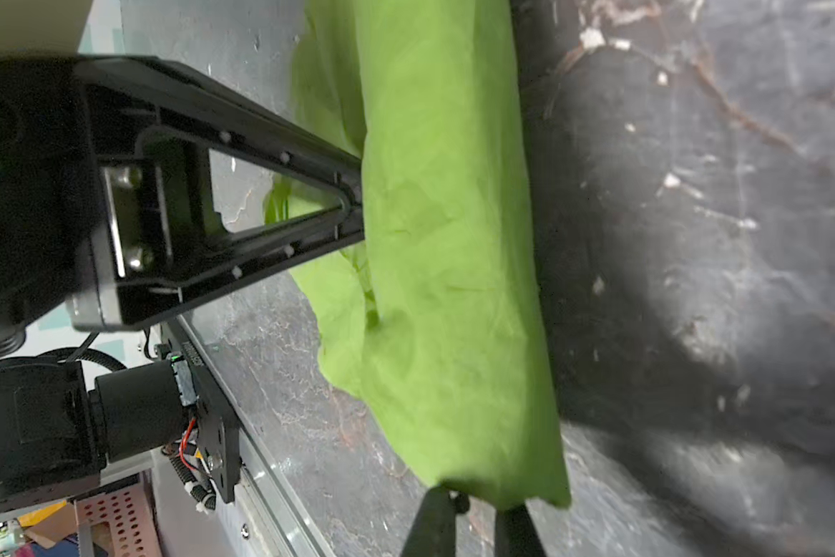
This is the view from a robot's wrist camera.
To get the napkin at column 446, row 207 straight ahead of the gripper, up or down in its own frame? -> up
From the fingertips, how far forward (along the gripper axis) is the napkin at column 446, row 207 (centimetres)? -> 3.1 centimetres
